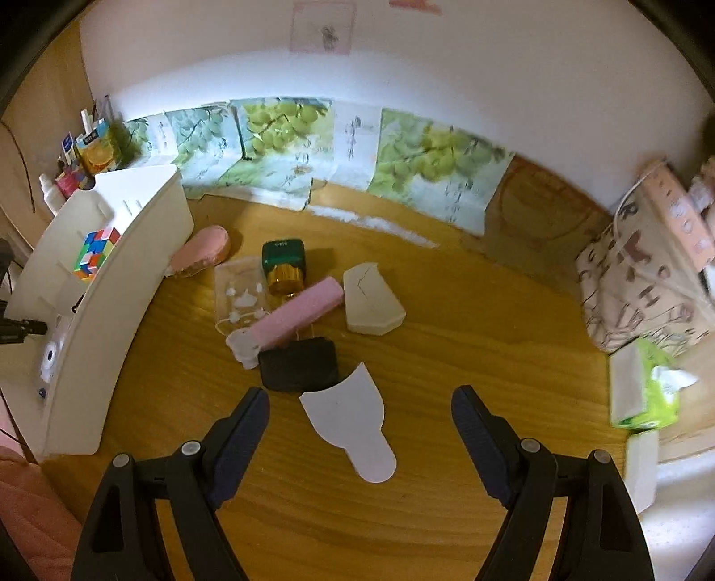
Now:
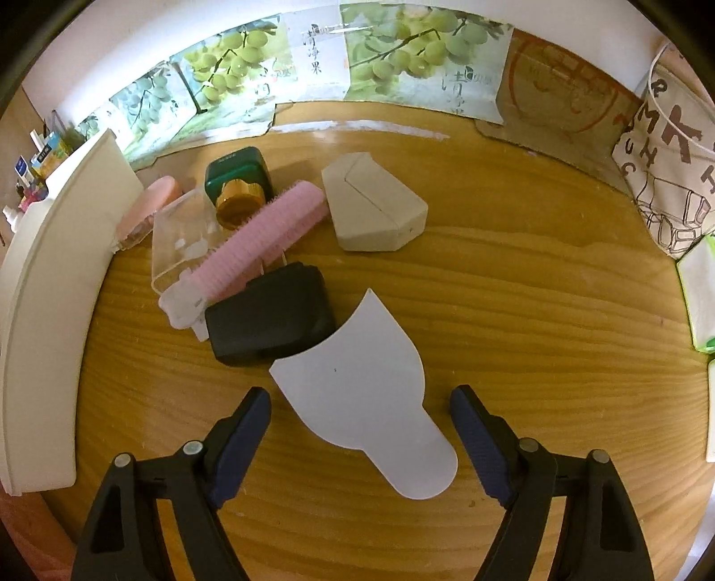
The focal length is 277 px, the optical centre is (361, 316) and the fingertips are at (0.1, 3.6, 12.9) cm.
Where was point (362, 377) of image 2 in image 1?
[350, 409]
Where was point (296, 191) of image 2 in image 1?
[325, 284]
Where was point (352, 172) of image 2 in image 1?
[363, 280]
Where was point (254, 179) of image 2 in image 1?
[297, 265]
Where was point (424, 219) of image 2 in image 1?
[402, 320]
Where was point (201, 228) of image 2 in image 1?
[248, 285]
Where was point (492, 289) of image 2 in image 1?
[437, 369]
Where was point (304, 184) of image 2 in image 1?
[330, 279]
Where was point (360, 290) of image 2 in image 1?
[355, 357]
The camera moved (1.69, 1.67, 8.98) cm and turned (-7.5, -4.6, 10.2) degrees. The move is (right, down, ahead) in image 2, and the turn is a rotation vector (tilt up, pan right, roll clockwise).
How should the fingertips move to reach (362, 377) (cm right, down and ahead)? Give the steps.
In image 1: (350, 409)
Lens distortion: small
With the camera's turn undone = (350, 409) rotated by (7.5, 4.6, -10.2) degrees = (385, 369)
Disparity in x = 385 − 362 = 23 px
Pixels from centre = 385 − 361 = 24 px
Depth = (focal length × move right − pixels from centre × move ahead) ÷ disparity = (277 × 1.69 − 24 × 8.98) ÷ 23 = (468.13 − 215.52) ÷ 23 = 252.61 ÷ 23 = 11.0 cm
Right of the camera = (x − centre x) × depth ÷ focal length = (362 − 361) × 11.0 ÷ 277 = 0.0 cm
Down from the camera = (y − centre y) × depth ÷ focal length = (377 − 316) × 11.0 ÷ 277 = 2.4 cm
From the fingertips = (right, down, depth) − fingertips = (0.0, 2.4, 11.0) − (0.1, 3.6, 12.9) = (-0.1, -1.2, -1.9) cm
Would the fingertips close on that exact spot? maybe
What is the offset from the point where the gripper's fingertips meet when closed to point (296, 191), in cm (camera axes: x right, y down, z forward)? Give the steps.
In image 1: (325, 284)
Lens distortion: too large to triangulate
Estimated depth ≈ 13.8 cm
Right of the camera ≈ -3.6 cm
Down from the camera ≈ -6.9 cm
From the fingertips = (right, down, depth) − fingertips = (-3.6, -6.9, 13.8) − (0.1, 3.6, 12.9) = (-3.7, -10.5, 0.9) cm
Would the fingertips close on that exact spot? no
